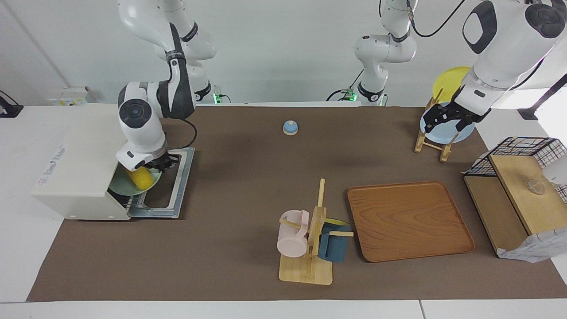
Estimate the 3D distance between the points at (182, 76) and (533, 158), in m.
1.13
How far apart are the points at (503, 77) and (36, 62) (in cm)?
230.1
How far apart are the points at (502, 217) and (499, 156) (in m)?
0.21
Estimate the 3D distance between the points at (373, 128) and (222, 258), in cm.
79.3
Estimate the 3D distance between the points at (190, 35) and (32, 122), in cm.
78.4
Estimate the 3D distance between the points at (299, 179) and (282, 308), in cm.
43.1
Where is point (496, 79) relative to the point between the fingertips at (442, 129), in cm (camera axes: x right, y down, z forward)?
-2.0, -7.7, -22.3
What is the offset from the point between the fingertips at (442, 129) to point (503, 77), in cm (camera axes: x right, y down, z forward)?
-1.3, -7.7, -23.1
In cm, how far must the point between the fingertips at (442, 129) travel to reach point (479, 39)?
27.7
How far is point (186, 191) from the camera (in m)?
0.98
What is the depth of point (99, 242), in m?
0.87
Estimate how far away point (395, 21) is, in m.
1.00
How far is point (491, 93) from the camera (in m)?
0.57
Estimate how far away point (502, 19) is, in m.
0.52
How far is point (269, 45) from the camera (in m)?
1.68
